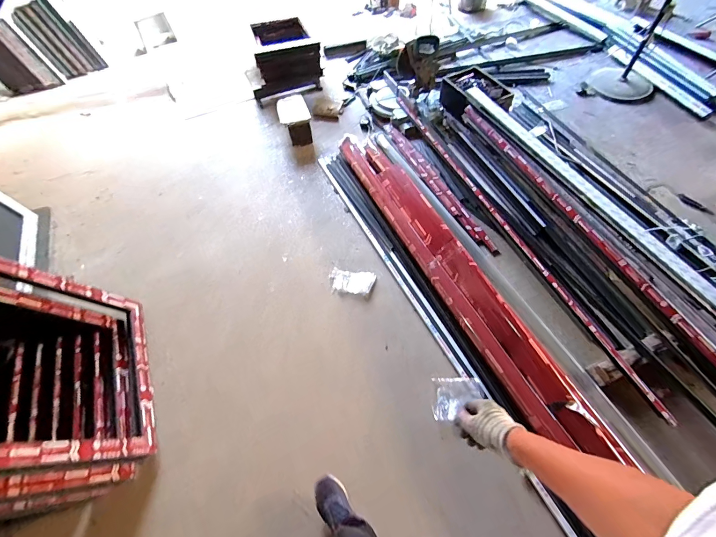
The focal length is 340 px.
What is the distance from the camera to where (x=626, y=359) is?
137.8 cm

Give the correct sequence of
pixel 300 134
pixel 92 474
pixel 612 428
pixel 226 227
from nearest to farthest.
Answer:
1. pixel 92 474
2. pixel 612 428
3. pixel 226 227
4. pixel 300 134

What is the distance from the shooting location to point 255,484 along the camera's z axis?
138.7cm

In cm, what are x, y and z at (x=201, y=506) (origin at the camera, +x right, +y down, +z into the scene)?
(-59.7, 90.8, 131.3)

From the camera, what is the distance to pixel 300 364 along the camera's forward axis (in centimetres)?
164.7

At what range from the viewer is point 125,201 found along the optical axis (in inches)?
84.19

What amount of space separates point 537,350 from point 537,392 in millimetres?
159

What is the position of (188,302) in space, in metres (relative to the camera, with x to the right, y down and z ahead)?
(-0.857, 0.174, 1.744)

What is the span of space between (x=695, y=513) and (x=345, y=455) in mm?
1328

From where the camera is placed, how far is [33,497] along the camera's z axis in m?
1.064

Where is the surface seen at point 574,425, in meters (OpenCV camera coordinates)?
(0.785, 0.568, 1.245)

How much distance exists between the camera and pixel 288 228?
1.998m

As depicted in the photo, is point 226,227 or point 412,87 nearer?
point 226,227

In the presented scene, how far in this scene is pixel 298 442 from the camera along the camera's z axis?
4.927ft

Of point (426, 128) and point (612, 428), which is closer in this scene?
point (612, 428)

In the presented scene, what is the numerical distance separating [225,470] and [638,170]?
2.745m

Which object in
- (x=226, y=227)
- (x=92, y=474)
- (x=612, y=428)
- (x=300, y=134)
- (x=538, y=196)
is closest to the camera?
(x=92, y=474)

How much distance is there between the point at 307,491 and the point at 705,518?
1.380m

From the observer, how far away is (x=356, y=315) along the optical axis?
5.514 feet

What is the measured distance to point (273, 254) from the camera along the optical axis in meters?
1.904

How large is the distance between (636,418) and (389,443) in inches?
37.92

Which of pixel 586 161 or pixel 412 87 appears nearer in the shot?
pixel 586 161

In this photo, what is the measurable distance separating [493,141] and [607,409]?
5.101ft
